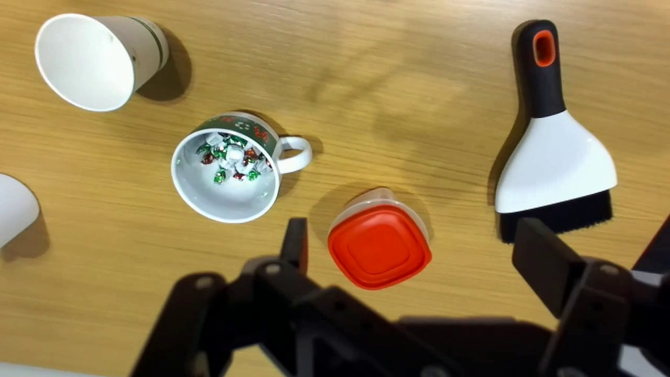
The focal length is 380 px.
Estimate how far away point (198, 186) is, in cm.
47.2
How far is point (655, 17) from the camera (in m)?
0.41
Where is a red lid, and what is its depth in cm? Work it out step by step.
Pixel: (379, 246)
Edge pixels: (339, 267), (418, 227)
Size in the image = √((418 - 339)² + (267 - 227)²) = 89 px
Physical size ≈ 11.3 cm
Depth = focal length · physical size / size in the image = 380 · 11.3 / 89 = 48.2 cm
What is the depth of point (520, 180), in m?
0.48
